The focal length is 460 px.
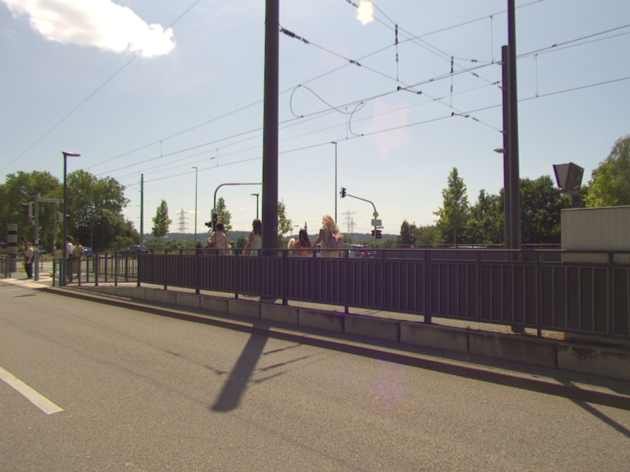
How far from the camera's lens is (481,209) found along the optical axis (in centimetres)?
6698

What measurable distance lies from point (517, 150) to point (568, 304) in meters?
1.84

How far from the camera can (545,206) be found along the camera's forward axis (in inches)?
2328

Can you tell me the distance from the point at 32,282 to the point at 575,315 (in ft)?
70.1

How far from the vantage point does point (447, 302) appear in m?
5.76

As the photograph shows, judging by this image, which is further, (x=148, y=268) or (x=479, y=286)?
(x=148, y=268)

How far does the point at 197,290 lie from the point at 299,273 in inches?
124

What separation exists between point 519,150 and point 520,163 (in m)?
0.16

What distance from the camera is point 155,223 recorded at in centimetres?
6959

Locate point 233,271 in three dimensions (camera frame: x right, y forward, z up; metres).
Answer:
(-1.59, 9.08, -0.67)

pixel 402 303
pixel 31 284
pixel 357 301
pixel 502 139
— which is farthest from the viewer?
pixel 31 284

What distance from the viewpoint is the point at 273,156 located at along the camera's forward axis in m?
8.92

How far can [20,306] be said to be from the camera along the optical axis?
12.4m

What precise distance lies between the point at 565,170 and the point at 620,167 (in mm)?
46746

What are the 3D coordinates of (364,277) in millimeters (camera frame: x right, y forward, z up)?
(724, 6710, -599)

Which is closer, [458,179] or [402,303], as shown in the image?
[402,303]

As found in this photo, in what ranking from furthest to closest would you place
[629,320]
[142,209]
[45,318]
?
[142,209] → [45,318] → [629,320]

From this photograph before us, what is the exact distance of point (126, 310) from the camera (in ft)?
35.7

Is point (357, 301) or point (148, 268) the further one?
point (148, 268)

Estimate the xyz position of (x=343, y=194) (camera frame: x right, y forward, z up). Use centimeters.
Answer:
(248, 3914, 340)

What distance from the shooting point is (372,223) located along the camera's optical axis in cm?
4210

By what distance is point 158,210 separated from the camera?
230ft

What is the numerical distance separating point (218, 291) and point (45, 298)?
7.94m
